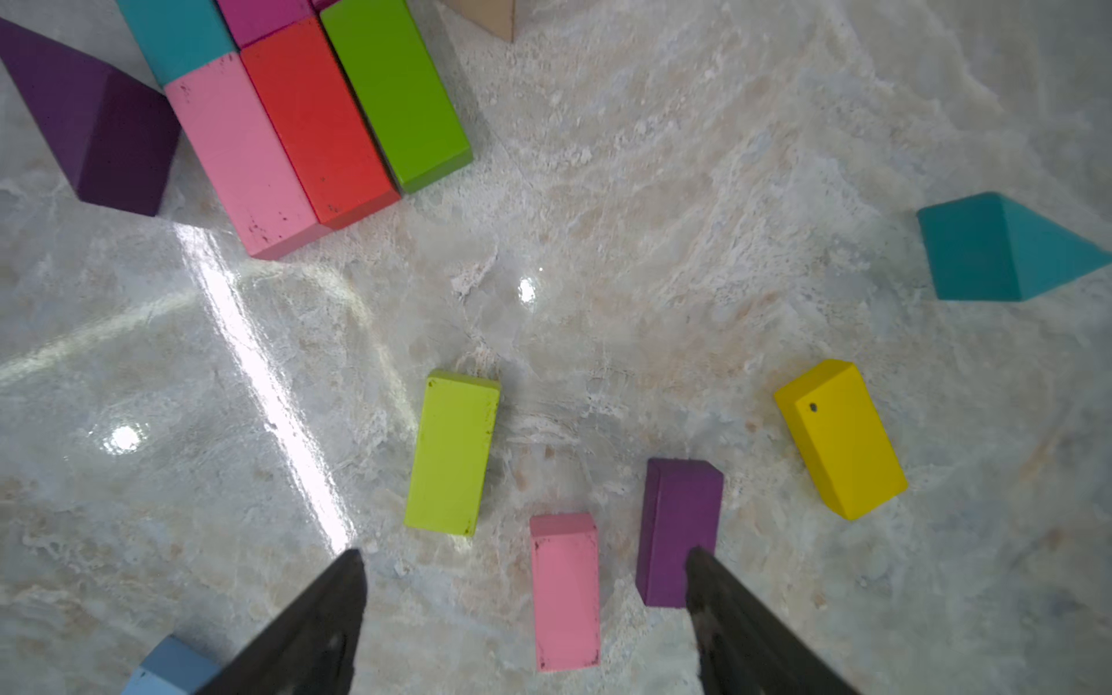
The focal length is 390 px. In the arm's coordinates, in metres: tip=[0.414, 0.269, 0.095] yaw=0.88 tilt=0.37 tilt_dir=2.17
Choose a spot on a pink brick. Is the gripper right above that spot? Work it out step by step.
Pink brick: at (565, 593)
Spot straight below the gripper: (515, 447)
Offset right in the image ~ 0.022 m
Offset up in the image ~ -0.056 m
Image right, in the arm's axes = (cos(yaw), sin(yaw)) = (cos(0.88), sin(0.88)) = (0.637, 0.771)
Image up, in the arm's axes = (-sin(yaw), cos(yaw)) = (-0.771, 0.637)
Move = offset right * image right + offset up * image up = 0.022 * (0.637, 0.771) + (-0.056) * (-0.771, 0.637) = (0.057, -0.019) m
Target = tip + move = (0.414, 0.269) + (0.057, -0.019) = (0.471, 0.250) m
Length of the move = sqrt(0.057**2 + (-0.019)**2) = 0.060 m
Lined up (within 0.02 m)? 0.060 >= 0.02, so no
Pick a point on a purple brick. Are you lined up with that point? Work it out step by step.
Purple brick: at (679, 529)
Spot straight below the gripper: (515, 447)
Offset right in the image ~ 0.071 m
Offset up in the image ~ -0.031 m
Image right, in the arm's axes = (cos(yaw), sin(yaw)) = (cos(0.88), sin(0.88)) = (0.637, 0.771)
Image up, in the arm's axes = (-sin(yaw), cos(yaw)) = (-0.771, 0.637)
Move = offset right * image right + offset up * image up = 0.071 * (0.637, 0.771) + (-0.031) * (-0.771, 0.637) = (0.069, 0.035) m
Target = tip + move = (0.414, 0.269) + (0.069, 0.035) = (0.483, 0.304) m
Length of the move = sqrt(0.069**2 + 0.035**2) = 0.077 m
Lined up (within 0.02 m)? 0.077 >= 0.02, so no
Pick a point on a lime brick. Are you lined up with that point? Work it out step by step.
Lime brick: at (453, 451)
Spot straight below the gripper: (515, 447)
Offset right in the image ~ -0.026 m
Offset up in the image ~ 0.005 m
Image right, in the arm's axes = (cos(yaw), sin(yaw)) = (cos(0.88), sin(0.88)) = (0.637, 0.771)
Image up, in the arm's axes = (-sin(yaw), cos(yaw)) = (-0.771, 0.637)
Move = offset right * image right + offset up * image up = -0.026 * (0.637, 0.771) + 0.005 * (-0.771, 0.637) = (-0.020, -0.017) m
Target = tip + move = (0.414, 0.269) + (-0.020, -0.017) = (0.394, 0.252) m
Length of the move = sqrt((-0.020)**2 + (-0.017)**2) = 0.026 m
Lined up (within 0.02 m)? 0.026 >= 0.02, so no
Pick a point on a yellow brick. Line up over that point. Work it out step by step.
Yellow brick: at (841, 439)
Spot straight below the gripper: (515, 447)
Offset right in the image ~ 0.142 m
Offset up in the image ~ 0.007 m
Image right, in the arm's axes = (cos(yaw), sin(yaw)) = (cos(0.88), sin(0.88)) = (0.637, 0.771)
Image up, in the arm's axes = (-sin(yaw), cos(yaw)) = (-0.771, 0.637)
Move = offset right * image right + offset up * image up = 0.142 * (0.637, 0.771) + 0.007 * (-0.771, 0.637) = (0.085, 0.114) m
Target = tip + move = (0.414, 0.269) + (0.085, 0.114) = (0.499, 0.383) m
Length of the move = sqrt(0.085**2 + 0.114**2) = 0.142 m
Already lined up (within 0.02 m)? 0.142 >= 0.02, so no
